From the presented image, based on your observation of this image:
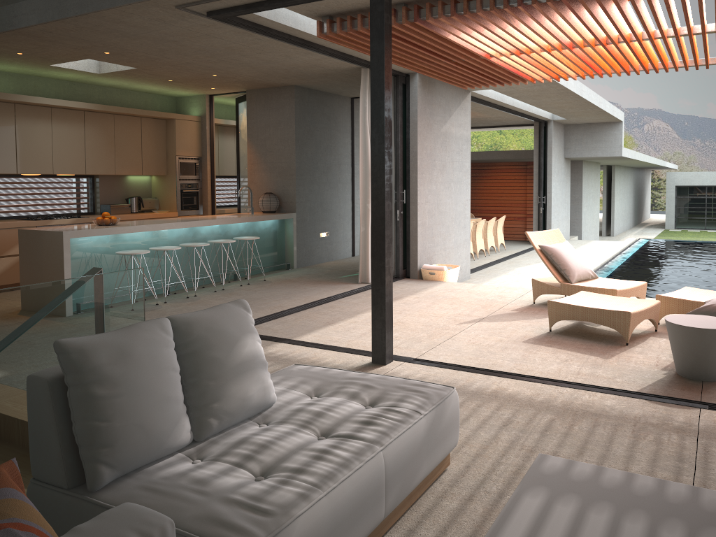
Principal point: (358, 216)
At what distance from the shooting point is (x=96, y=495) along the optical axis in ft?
6.56

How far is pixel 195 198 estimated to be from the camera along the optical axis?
35.7 ft

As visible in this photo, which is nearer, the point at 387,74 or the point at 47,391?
the point at 47,391

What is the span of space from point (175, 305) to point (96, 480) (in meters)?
5.23

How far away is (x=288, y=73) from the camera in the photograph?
8.85 m

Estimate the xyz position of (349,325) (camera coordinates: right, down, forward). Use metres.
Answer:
(-0.08, 1.08, 6.10)

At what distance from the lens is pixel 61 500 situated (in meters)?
2.04

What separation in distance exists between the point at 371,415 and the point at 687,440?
188 cm

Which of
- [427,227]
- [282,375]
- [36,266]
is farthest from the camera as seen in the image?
[427,227]

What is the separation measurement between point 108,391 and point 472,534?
1.50m

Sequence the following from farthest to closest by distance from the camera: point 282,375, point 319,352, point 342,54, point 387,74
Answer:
point 342,54
point 319,352
point 387,74
point 282,375

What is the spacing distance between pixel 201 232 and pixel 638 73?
6.10 metres

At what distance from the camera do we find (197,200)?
10.9 meters

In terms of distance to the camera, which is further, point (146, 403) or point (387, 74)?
point (387, 74)

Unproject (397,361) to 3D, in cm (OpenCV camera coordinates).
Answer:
(31, 112, 481)

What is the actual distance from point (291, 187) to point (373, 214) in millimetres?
5473

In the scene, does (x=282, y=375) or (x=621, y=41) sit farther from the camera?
(x=621, y=41)

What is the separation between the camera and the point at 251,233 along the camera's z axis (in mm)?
9304

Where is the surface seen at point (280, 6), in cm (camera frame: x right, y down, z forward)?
(-66, -181, 532)

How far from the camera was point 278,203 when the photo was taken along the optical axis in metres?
10.0

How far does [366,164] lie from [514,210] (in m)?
13.7

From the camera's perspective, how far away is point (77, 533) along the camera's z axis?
4.74 ft

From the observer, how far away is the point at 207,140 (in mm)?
10905
